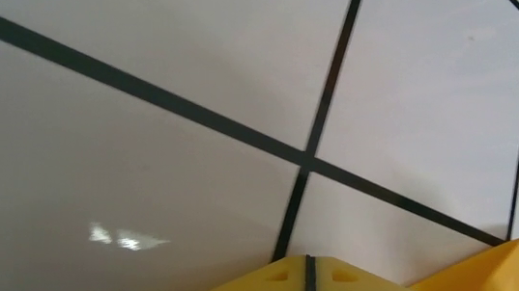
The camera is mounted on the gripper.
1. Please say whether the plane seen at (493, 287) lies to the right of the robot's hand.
Yes
